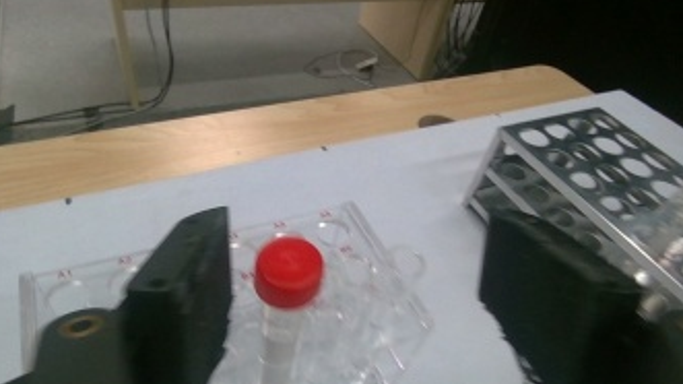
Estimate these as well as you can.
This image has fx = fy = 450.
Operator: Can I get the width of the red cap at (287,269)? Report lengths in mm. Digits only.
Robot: 19
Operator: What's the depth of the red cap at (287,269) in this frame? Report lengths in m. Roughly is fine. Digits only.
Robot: 0.13
